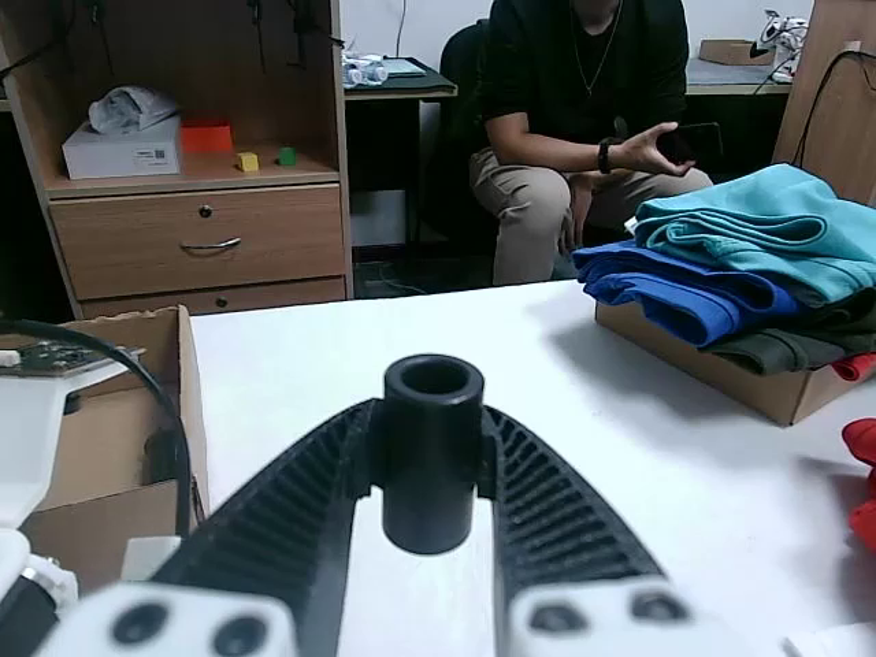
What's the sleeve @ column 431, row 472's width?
2.0 centimeters

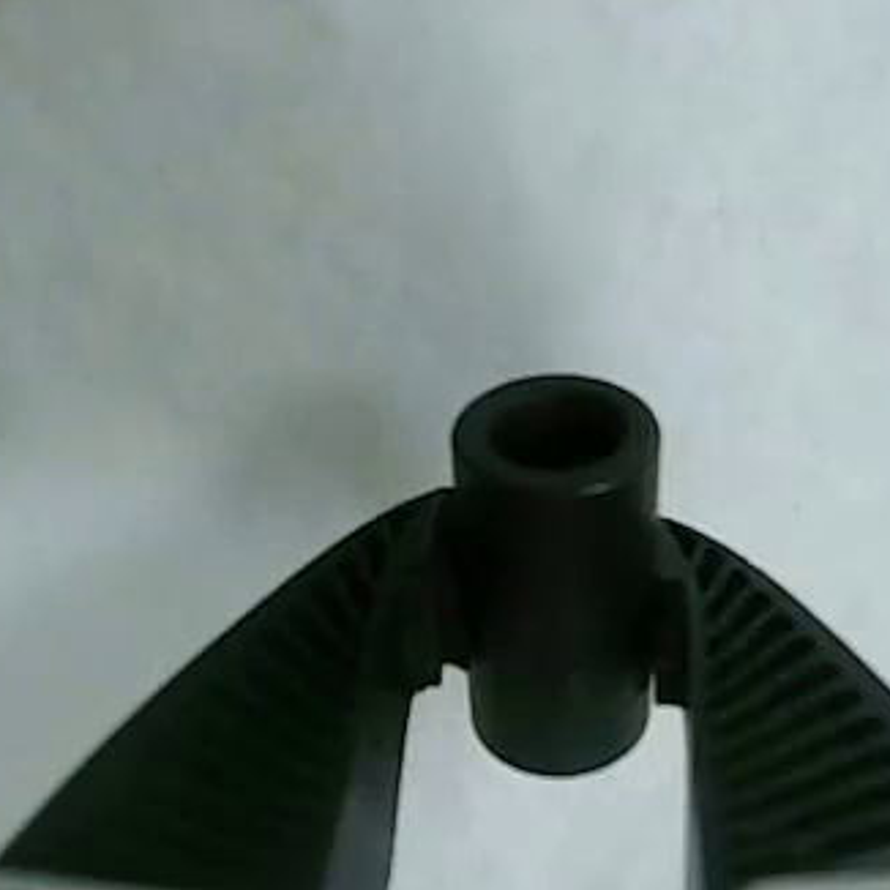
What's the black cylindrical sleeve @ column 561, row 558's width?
2.2 centimeters

